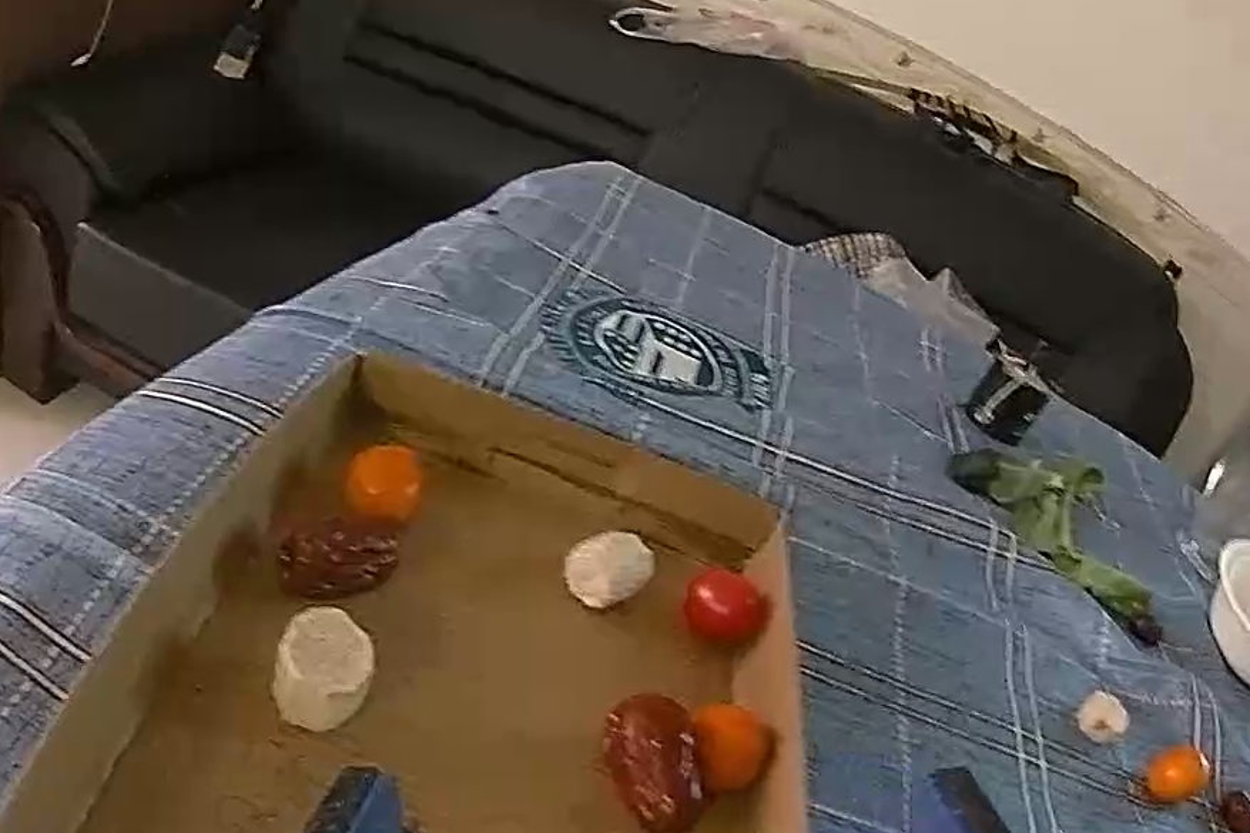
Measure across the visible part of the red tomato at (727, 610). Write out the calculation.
Actual span ≈ 3.5 cm
Edges: (685, 589), (763, 628)
Span in the image = √((763 − 685)² + (628 − 589)²) = 87 px
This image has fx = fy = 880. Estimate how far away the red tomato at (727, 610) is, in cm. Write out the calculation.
Distance = focal length × actual span ÷ span in the image = 880 × 3.5 ÷ 87 = 35.4 cm
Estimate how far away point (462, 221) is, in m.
0.568
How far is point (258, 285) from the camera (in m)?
1.072
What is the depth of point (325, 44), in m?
1.344
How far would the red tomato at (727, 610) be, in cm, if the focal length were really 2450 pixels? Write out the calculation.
Distance = focal length × actual span ÷ span in the image = 2450 × 3.5 ÷ 87 = 98.6 cm
